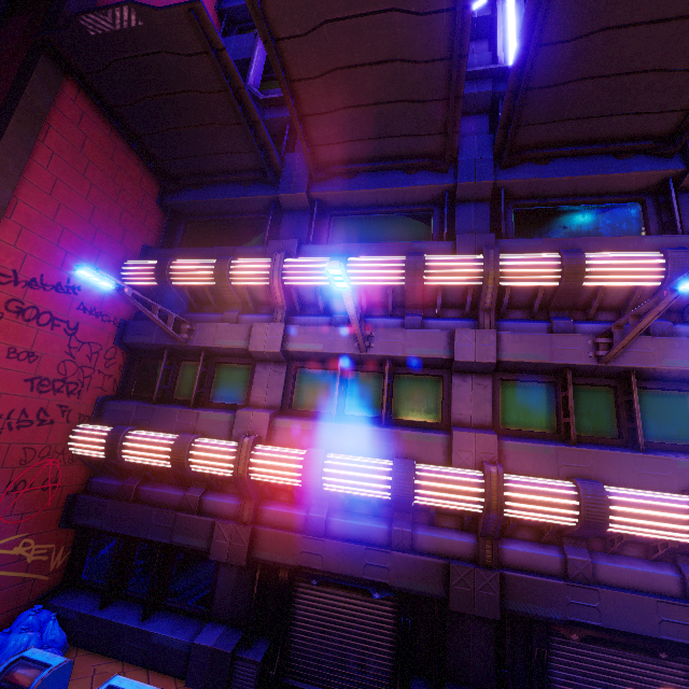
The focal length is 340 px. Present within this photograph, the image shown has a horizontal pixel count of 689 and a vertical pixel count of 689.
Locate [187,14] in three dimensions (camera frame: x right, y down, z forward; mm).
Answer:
(-3042, -6409, 6691)

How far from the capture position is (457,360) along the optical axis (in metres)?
7.57

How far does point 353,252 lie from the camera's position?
9.07 metres

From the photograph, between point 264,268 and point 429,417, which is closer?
point 429,417

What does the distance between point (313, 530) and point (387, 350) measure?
4.28m

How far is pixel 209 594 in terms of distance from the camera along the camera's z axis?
805cm

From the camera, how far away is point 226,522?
25.1 feet

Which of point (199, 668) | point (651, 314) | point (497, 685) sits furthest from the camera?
point (199, 668)

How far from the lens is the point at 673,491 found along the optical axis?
6.23 meters

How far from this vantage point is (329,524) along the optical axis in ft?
24.7

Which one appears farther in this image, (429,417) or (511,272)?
(429,417)

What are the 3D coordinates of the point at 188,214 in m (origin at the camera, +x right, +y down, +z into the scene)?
(-5.13, -4.28, 11.36)

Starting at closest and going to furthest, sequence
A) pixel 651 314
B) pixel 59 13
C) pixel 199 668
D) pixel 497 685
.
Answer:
pixel 651 314 → pixel 497 685 → pixel 199 668 → pixel 59 13

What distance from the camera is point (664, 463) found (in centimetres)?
637

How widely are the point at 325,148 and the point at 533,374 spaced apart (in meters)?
7.84

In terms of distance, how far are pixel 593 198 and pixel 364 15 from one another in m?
6.78

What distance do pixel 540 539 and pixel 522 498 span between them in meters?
1.33

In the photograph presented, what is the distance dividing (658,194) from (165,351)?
13.2 meters

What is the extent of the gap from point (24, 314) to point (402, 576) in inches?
381

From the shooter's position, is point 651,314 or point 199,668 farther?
point 199,668

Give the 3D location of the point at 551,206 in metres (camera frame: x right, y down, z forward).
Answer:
(5.43, -3.62, 9.02)

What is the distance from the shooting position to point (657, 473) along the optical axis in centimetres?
635

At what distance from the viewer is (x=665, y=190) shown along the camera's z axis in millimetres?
8250
